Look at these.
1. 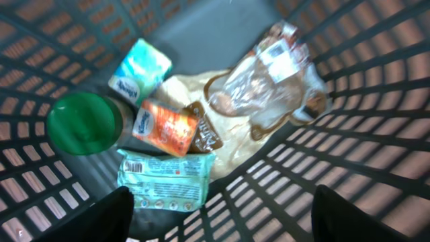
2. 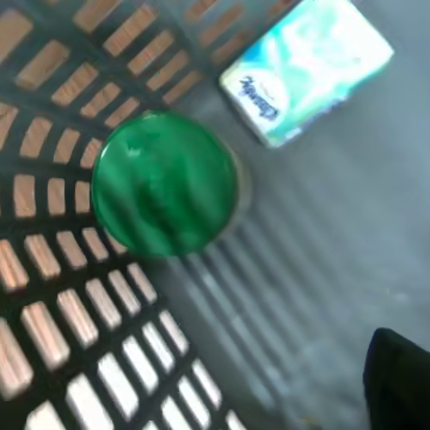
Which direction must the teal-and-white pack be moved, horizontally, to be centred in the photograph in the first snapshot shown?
Right
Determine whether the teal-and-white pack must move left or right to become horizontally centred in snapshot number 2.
Left
